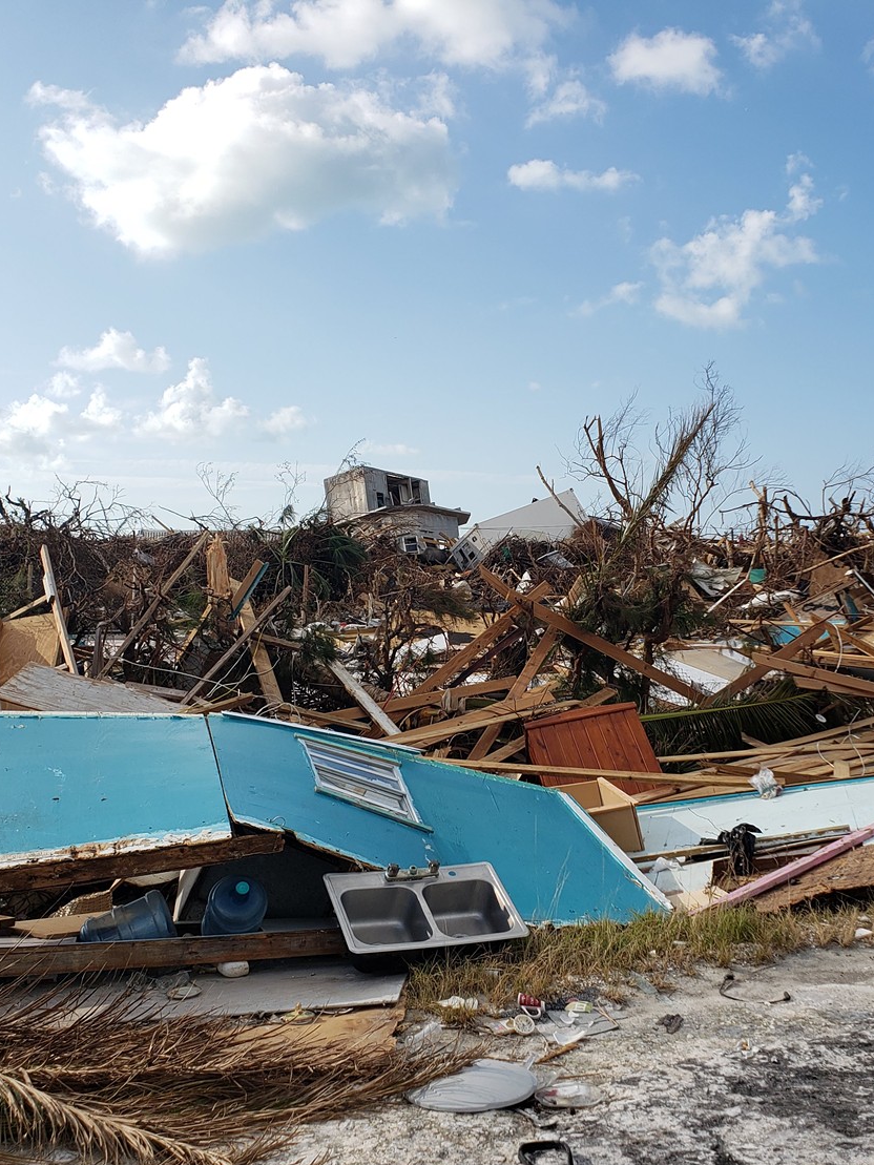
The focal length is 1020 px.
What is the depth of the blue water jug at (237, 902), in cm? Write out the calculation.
Edges: (205, 906), (267, 906)
Physical span ≈ 27.3 cm
Span in the image = 267 - 205 = 62 px
Depth = focal length × physical span / span in the image = 1020 × 27.3 / 62 = 449.1 cm
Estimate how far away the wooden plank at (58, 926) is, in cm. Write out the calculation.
Edges: (14, 924), (93, 917)
Physical span ≈ 35.0 cm
Span in the image = √((93 - 14)² + (924 - 917)²) = 79 px
Depth = focal length × physical span / span in the image = 1020 × 35.0 / 79 = 451.9 cm
